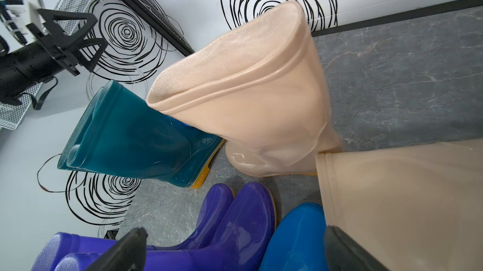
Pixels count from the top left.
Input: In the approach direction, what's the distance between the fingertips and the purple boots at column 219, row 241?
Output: The purple boots at column 219, row 241: 13.2 centimeters.
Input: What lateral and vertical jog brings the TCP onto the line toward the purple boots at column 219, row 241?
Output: Move 2.7 centimeters to the left and 19.7 centimeters down to align with the purple boots at column 219, row 241.
